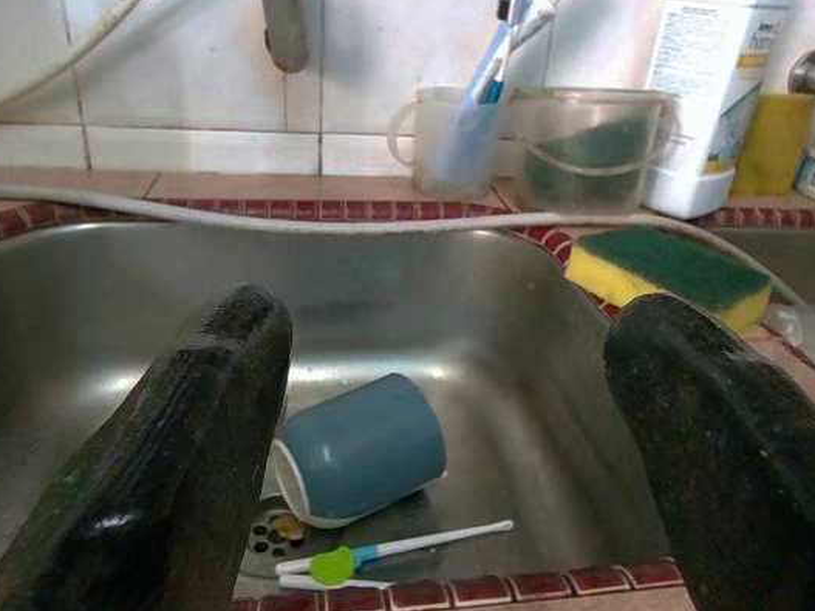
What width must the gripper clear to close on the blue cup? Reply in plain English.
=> The real width of the blue cup is roughly 7.4cm.
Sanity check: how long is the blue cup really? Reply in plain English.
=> Along its longest axis, the blue cup measures 10.6cm.
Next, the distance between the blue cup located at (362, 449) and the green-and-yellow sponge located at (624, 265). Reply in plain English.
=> The segment joining the blue cup located at (362, 449) and the green-and-yellow sponge located at (624, 265) has a length of 19.0cm.
